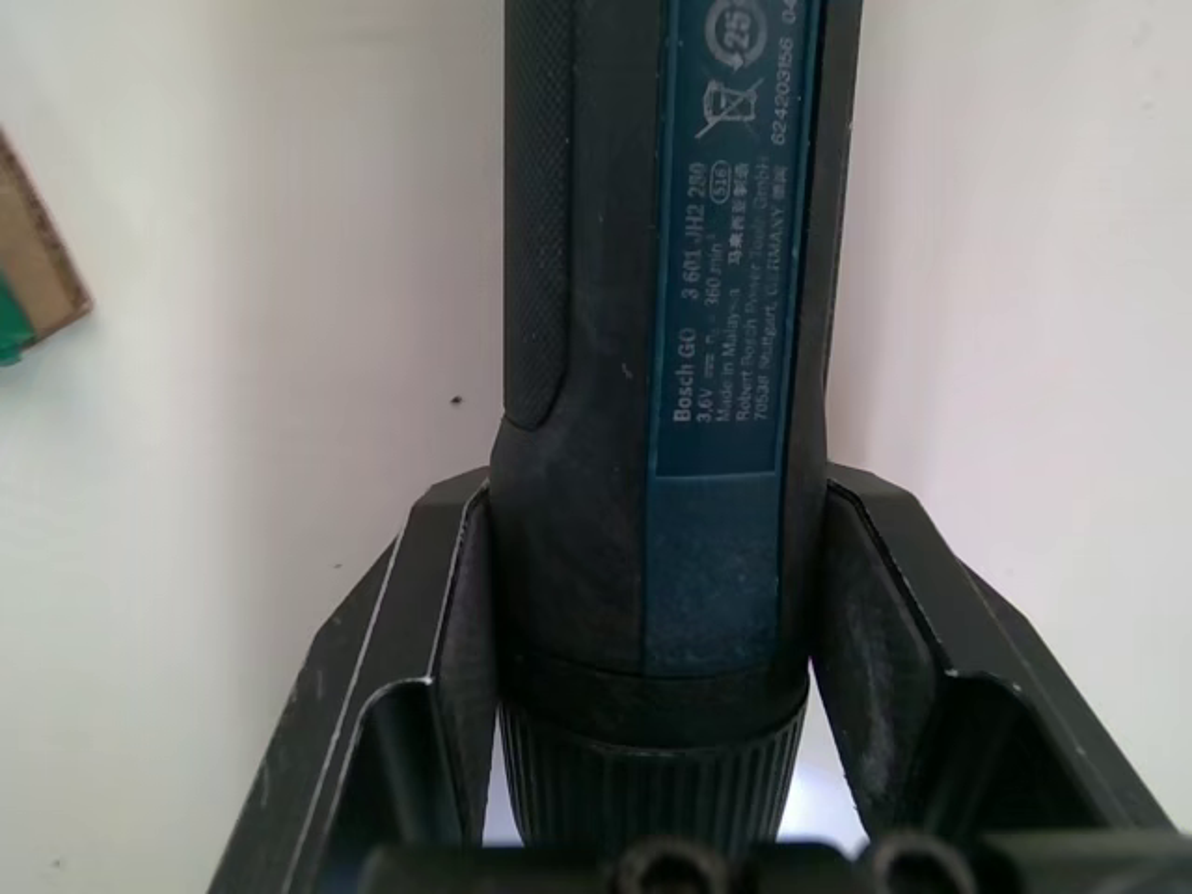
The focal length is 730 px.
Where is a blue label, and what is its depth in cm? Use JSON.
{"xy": [738, 75], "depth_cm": 6.0}
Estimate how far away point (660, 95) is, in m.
0.060
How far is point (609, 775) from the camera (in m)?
0.077
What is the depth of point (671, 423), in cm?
6.6
